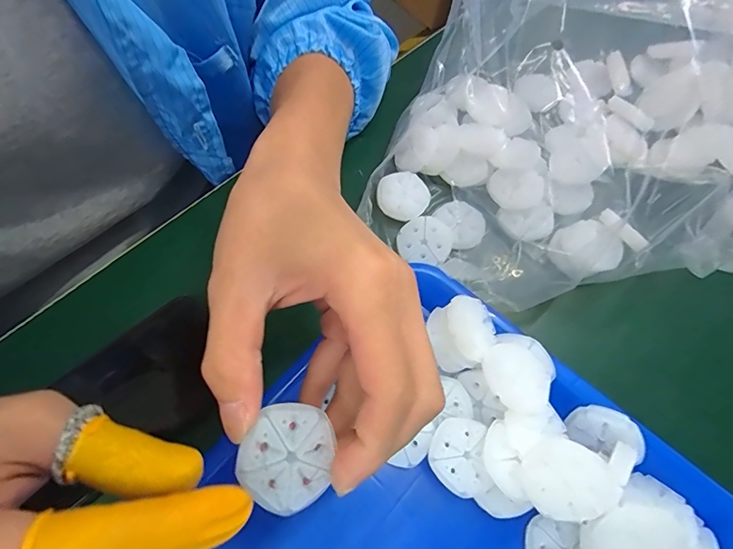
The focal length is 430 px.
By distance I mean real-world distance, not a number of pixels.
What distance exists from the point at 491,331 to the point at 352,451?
0.14 m

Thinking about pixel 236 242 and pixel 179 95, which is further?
pixel 179 95

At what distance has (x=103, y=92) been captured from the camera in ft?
0.80

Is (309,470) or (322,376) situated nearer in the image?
(309,470)

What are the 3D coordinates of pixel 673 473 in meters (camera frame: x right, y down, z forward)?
(0.165, 0.109, 0.250)

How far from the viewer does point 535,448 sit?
22.1 centimetres

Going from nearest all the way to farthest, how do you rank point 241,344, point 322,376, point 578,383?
point 241,344 < point 322,376 < point 578,383

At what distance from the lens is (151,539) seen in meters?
0.12

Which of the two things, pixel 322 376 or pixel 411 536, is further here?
pixel 411 536

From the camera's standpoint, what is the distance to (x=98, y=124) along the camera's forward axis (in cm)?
25.5

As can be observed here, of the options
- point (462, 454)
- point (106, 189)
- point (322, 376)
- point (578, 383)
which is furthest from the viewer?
point (106, 189)

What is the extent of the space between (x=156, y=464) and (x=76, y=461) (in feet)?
0.09

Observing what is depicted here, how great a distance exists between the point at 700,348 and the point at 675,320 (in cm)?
2.7

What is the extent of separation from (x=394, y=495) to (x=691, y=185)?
0.30 m

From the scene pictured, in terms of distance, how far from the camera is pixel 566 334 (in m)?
0.33

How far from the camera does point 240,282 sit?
16.6 cm

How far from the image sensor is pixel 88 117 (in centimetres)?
24.6

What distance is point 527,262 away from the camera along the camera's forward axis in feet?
1.05

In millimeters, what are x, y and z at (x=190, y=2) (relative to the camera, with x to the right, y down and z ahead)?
(-107, -165, 247)

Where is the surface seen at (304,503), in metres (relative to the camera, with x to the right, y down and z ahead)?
(-0.024, 0.087, 0.160)

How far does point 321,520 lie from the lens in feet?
0.78

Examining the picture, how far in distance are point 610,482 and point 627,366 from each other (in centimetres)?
14.1

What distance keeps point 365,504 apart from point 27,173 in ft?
0.93
